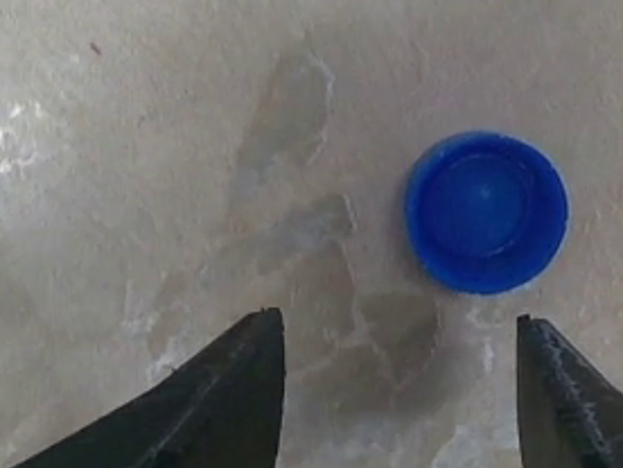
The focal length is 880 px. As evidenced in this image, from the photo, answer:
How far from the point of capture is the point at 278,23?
0.543 ft

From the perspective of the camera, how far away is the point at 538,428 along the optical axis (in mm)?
109

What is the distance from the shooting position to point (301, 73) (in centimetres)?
16.8

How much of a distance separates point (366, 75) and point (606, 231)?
0.059 m

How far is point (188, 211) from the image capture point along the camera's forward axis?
6.81 inches

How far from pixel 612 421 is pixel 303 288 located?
91 millimetres

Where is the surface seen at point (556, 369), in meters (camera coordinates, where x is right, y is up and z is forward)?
(0.031, -0.017, 0.111)

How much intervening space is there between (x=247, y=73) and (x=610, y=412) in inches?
3.87

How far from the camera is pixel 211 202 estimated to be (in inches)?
6.80

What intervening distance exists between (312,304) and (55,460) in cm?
9.0

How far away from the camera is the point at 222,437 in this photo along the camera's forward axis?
10.5 centimetres

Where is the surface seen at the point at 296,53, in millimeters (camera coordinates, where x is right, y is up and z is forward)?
(-2, 34, 167)

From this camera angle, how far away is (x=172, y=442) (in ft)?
0.311

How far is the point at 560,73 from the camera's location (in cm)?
16.9

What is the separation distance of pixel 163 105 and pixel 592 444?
108 millimetres

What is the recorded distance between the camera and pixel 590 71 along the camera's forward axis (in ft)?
0.555

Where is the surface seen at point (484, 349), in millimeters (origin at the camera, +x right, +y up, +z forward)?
(36, -24, 182)
